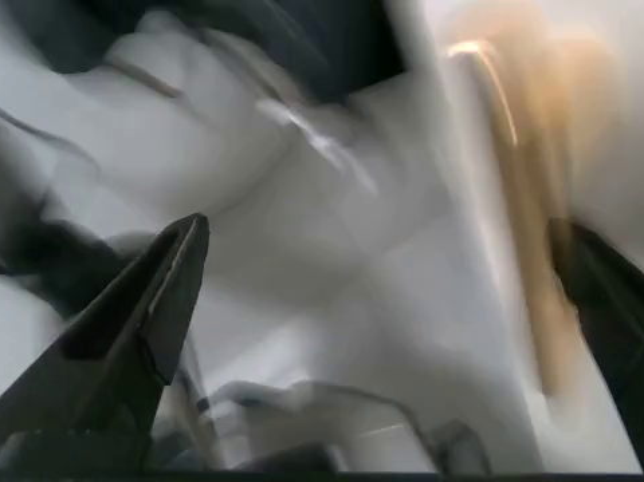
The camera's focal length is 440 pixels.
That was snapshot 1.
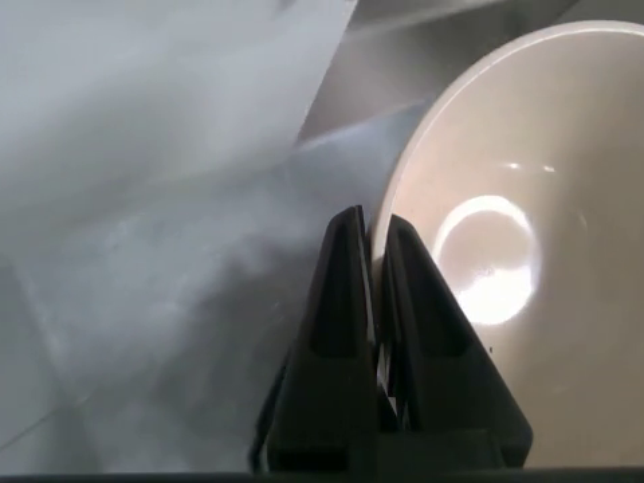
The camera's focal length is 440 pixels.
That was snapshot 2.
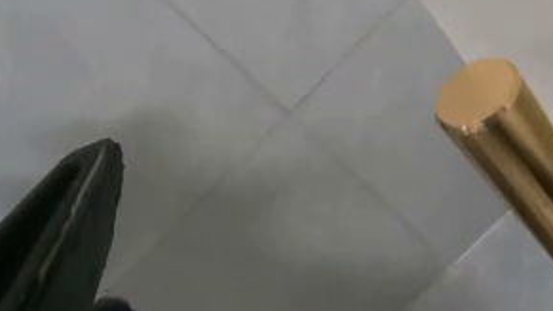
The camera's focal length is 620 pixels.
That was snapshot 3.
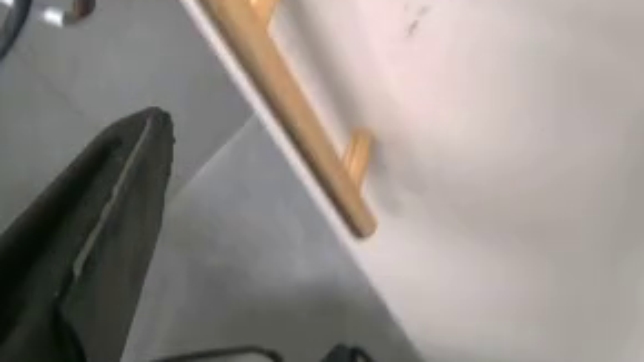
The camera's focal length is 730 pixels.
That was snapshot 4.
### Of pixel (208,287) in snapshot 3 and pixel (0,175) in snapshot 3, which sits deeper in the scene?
pixel (208,287) in snapshot 3

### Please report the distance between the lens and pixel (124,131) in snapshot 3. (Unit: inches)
24.7 inches

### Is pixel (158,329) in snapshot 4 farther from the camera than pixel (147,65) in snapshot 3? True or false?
true

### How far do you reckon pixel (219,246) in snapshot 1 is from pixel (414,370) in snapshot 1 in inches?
15.9 inches

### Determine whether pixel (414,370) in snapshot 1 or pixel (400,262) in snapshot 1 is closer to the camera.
pixel (414,370) in snapshot 1

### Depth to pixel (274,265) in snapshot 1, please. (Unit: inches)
31.7 inches

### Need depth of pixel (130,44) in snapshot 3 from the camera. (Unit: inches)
22.8 inches

